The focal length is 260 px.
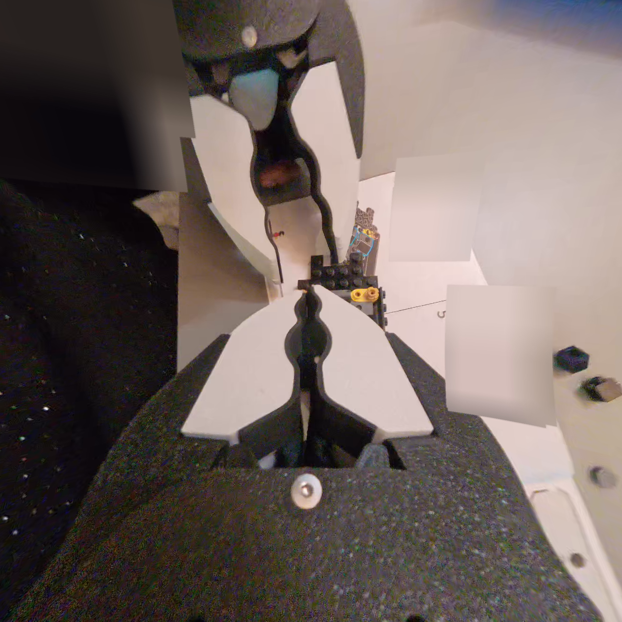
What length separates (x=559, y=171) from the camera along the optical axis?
161 millimetres

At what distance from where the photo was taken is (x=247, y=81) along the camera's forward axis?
0.416ft

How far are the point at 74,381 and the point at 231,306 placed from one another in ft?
0.299

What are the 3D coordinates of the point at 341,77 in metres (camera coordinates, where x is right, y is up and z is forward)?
(0.014, 0.106, 0.119)

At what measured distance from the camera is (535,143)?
6.62 inches

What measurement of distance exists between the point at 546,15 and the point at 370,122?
0.495 feet

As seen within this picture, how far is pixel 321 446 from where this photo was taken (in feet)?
0.458

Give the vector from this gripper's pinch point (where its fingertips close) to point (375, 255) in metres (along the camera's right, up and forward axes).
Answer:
(0.042, 0.025, 0.021)

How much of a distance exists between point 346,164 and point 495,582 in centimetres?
14.8

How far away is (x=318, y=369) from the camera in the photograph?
8.1 centimetres

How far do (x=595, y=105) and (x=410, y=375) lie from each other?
0.233 meters

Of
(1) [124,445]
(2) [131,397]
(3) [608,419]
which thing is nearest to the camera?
(1) [124,445]

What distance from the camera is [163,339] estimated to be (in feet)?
0.584

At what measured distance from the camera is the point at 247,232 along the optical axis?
0.435 ft

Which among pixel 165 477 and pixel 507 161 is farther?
pixel 507 161

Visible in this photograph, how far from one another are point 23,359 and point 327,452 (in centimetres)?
15.5

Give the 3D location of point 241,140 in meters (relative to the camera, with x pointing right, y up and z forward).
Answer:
(-0.031, 0.077, 0.118)

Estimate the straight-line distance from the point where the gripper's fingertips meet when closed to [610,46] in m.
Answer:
0.268

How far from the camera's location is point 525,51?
186 mm

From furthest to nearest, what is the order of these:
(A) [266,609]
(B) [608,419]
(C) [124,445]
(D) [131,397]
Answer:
(D) [131,397] → (B) [608,419] → (C) [124,445] → (A) [266,609]

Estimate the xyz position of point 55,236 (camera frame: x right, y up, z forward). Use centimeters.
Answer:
(-16.0, 4.6, 16.3)

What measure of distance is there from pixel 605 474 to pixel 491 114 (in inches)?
8.55

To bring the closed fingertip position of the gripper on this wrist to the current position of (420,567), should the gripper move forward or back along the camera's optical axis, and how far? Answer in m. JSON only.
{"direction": "back", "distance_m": 0.103}

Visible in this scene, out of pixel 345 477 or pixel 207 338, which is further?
pixel 207 338

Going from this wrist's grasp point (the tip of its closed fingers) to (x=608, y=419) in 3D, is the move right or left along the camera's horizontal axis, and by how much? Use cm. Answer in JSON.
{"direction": "right", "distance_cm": 14.6}

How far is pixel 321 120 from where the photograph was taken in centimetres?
12.3
